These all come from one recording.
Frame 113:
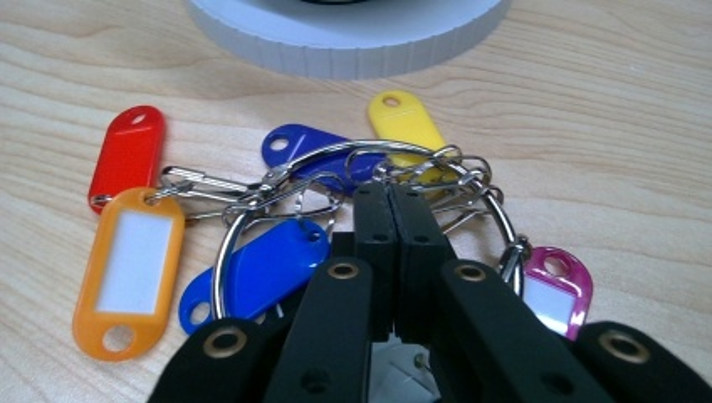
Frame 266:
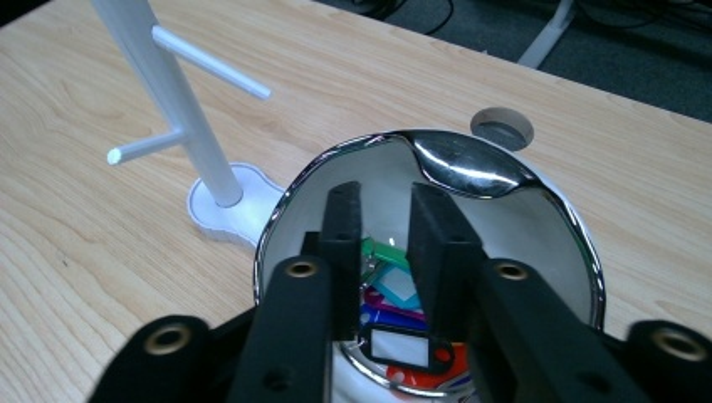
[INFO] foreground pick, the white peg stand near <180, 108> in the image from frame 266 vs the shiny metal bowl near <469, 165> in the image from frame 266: the shiny metal bowl
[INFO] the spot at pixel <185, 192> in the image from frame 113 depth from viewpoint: 12.3 cm
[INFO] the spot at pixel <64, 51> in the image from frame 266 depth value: 39.1 cm
